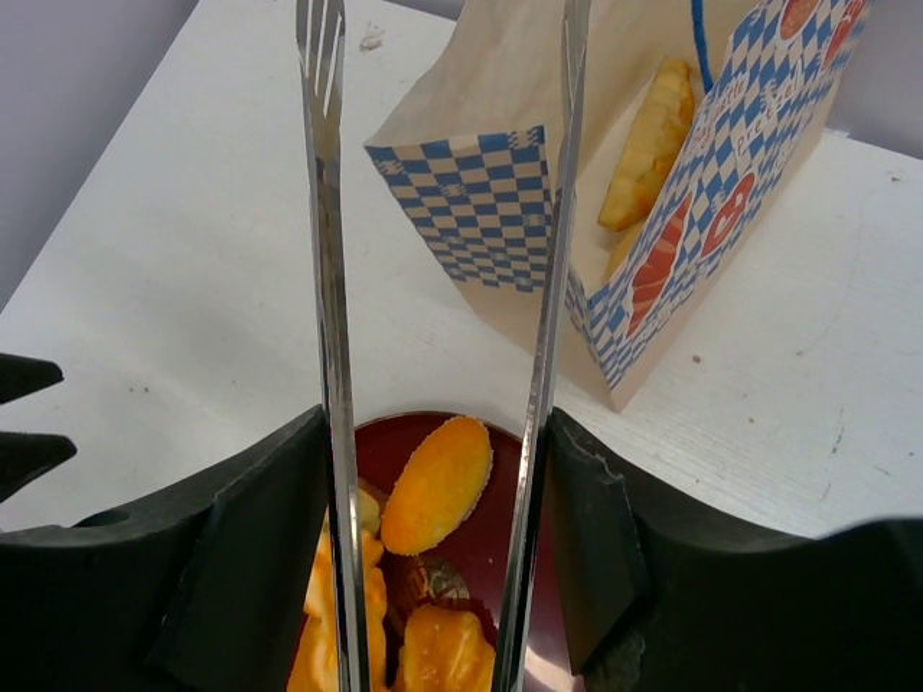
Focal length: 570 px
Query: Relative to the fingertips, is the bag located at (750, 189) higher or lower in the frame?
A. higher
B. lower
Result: A.
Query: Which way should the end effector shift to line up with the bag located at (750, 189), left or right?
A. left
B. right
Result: B.
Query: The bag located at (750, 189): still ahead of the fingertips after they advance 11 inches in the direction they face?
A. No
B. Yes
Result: A.
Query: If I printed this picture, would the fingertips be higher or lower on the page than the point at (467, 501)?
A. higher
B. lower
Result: A.
